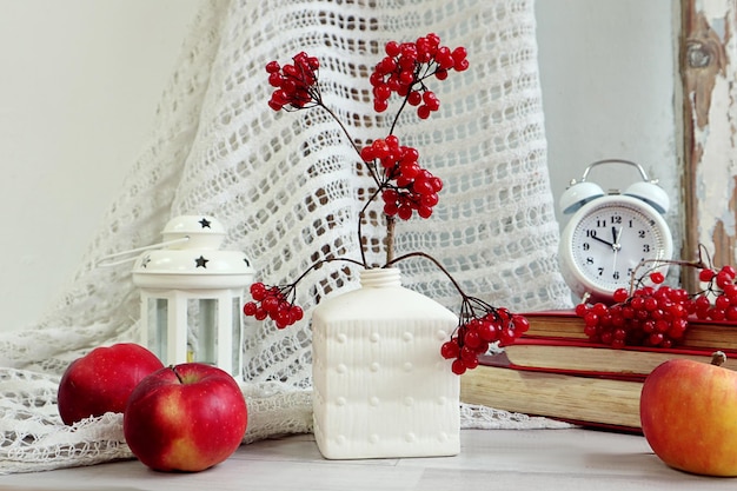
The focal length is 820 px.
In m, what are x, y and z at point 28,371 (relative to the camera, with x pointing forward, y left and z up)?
(1.05, 0.43, -0.16)

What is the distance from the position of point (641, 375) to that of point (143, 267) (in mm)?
567

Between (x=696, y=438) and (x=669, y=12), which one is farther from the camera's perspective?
(x=669, y=12)

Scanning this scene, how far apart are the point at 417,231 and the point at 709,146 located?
1.37 ft

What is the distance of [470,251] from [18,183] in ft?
2.76

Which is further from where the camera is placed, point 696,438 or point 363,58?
point 363,58

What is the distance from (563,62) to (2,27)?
976 millimetres

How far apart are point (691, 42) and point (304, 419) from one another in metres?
0.75

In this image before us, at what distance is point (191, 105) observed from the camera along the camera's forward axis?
3.92ft

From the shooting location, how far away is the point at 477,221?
3.66 feet

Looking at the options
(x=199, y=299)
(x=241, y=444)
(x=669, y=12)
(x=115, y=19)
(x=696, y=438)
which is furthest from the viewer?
(x=115, y=19)

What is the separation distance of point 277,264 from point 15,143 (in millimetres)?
654

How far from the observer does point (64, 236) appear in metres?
1.46

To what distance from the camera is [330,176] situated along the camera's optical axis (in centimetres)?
107

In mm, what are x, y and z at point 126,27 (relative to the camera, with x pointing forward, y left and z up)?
(1436, 423, 380)

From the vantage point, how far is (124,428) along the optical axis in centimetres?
69

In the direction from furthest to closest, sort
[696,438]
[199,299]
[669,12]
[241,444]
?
[669,12], [199,299], [241,444], [696,438]

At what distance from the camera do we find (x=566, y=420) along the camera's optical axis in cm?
86

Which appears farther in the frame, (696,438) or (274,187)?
(274,187)

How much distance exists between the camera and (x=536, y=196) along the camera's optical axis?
109cm

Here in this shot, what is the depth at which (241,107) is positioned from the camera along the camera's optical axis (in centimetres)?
111

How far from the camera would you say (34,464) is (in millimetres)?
696

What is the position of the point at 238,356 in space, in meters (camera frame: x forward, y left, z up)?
(1.02, 0.16, -0.14)
